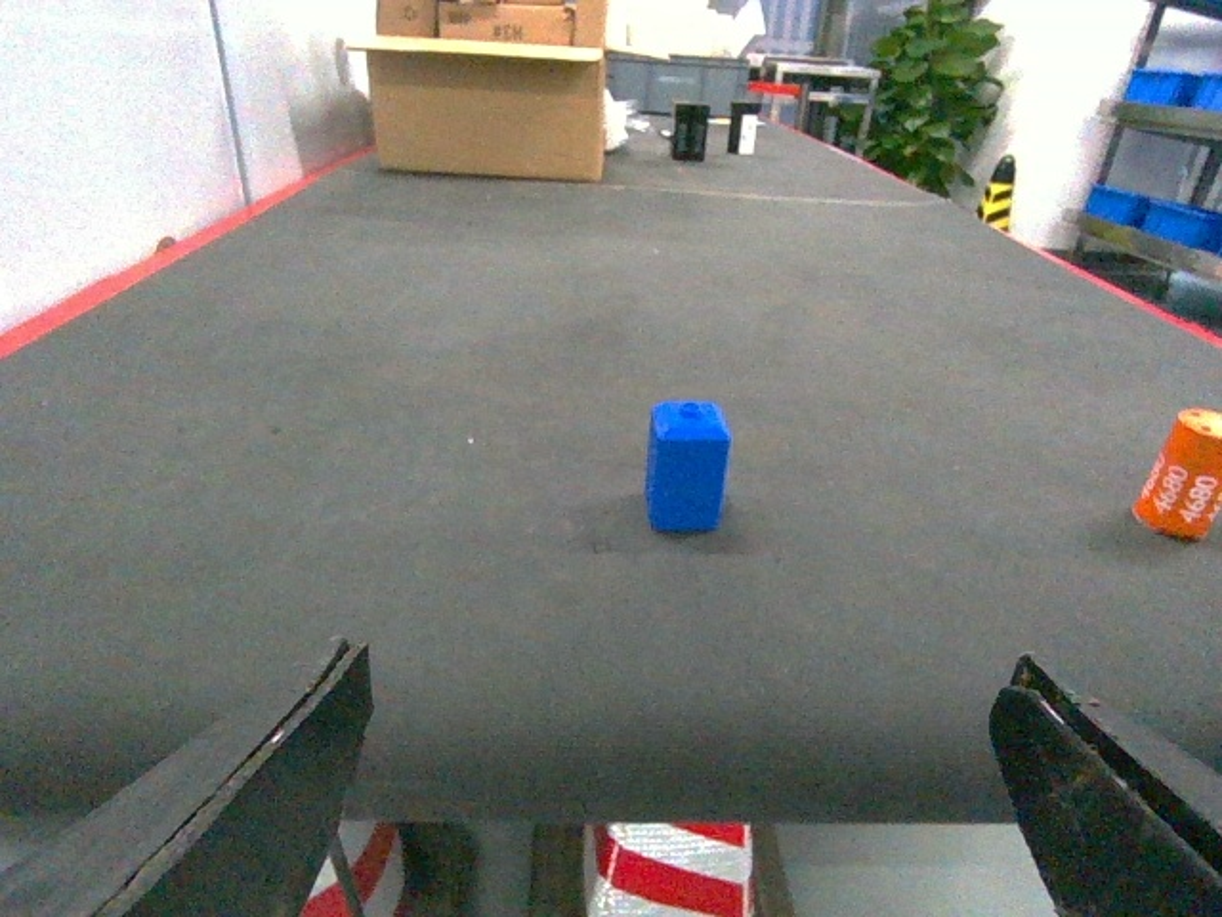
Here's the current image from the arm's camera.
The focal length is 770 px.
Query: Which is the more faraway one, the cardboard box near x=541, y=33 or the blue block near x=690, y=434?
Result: The cardboard box.
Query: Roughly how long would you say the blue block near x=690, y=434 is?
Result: 8.6 cm.
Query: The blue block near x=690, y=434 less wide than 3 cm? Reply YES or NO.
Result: NO.
